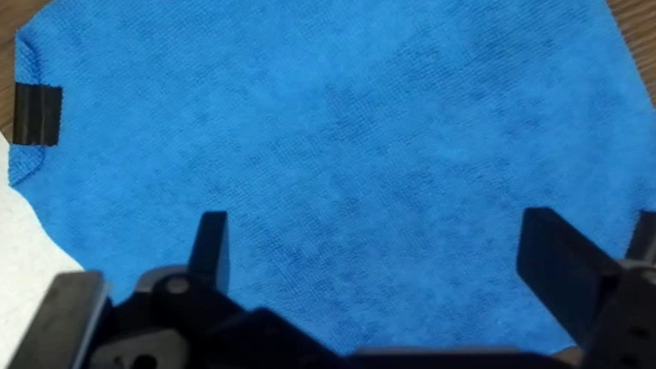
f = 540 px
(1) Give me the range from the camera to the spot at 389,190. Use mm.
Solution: 269 millimetres or so.
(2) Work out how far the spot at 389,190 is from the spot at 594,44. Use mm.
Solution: Estimated: 111 millimetres.
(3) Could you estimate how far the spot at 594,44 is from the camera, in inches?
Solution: About 9.7 inches.
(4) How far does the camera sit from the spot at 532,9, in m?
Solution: Looks like 0.243 metres.
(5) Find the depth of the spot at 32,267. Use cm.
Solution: Somewhere near 104.4 centimetres.
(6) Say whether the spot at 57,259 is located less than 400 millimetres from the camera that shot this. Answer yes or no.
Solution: No.
